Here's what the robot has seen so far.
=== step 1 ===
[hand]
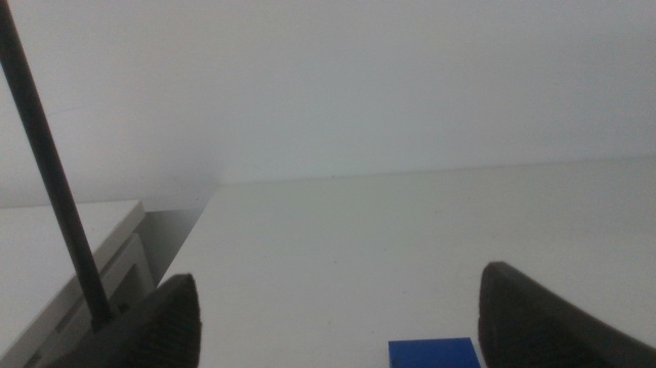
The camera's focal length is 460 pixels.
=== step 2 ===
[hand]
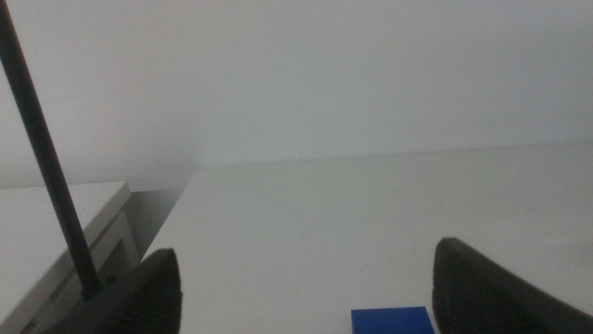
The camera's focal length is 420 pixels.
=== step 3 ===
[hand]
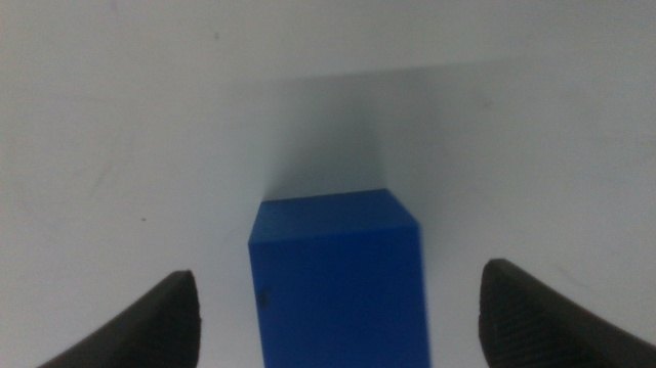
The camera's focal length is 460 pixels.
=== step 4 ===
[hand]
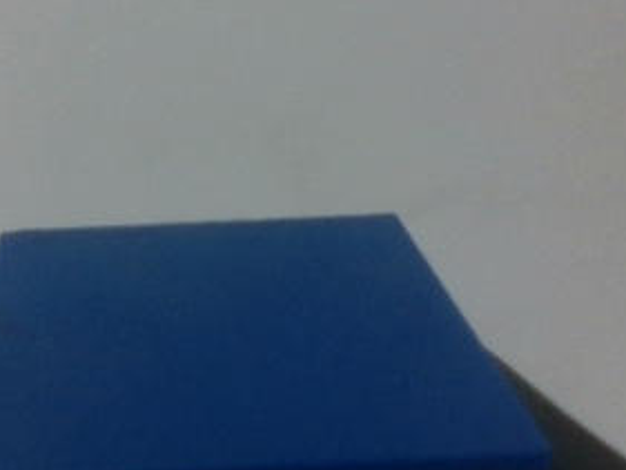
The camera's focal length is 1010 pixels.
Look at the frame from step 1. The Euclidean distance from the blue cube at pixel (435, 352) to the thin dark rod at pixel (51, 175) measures 13.4 inches.
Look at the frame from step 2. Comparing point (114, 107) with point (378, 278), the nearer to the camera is point (378, 278).
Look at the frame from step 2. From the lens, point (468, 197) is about 19.8 inches away.
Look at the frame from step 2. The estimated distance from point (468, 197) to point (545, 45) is 9.4 inches.
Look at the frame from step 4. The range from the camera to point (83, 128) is 10.5 inches.
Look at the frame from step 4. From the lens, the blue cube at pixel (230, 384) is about 4.6 inches away.
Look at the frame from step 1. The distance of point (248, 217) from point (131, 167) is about 8.4 inches.
